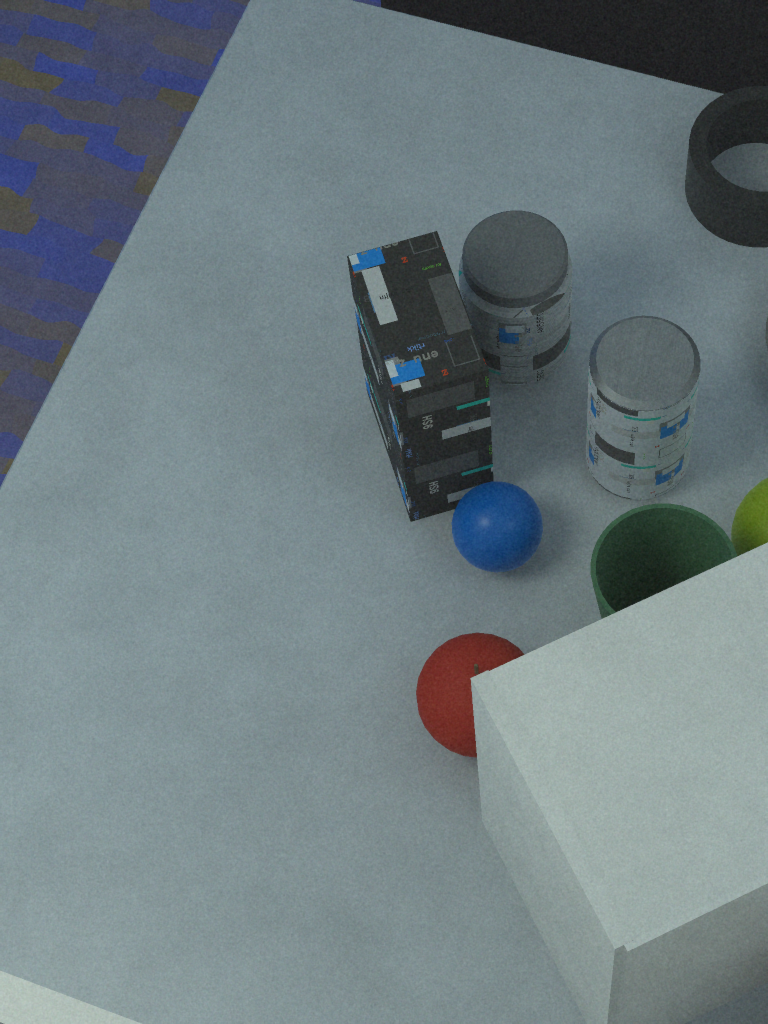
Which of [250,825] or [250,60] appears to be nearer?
[250,825]

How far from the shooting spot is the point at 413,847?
1260 mm

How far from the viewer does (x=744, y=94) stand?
143.8cm

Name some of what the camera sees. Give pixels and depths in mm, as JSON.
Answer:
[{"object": "jar", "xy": [518, 295], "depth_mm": 1307}, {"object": "can", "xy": [641, 406], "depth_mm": 1250}]

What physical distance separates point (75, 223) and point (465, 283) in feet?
3.43

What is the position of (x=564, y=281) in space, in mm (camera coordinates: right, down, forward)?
(113, -144, 1329)

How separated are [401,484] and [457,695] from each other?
17.1 centimetres

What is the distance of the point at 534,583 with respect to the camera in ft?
4.38

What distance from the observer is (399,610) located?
1.33 m

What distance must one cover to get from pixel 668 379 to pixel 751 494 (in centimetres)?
9.3

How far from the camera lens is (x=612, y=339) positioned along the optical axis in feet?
4.17

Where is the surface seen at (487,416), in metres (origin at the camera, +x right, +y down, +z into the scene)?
(0.062, -0.057, 1.270)

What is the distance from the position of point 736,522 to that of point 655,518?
6.7cm

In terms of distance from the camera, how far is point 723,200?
140.6cm

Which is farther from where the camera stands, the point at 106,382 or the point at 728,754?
the point at 106,382

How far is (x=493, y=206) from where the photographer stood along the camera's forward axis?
4.817 feet

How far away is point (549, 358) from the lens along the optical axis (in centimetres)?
137.7
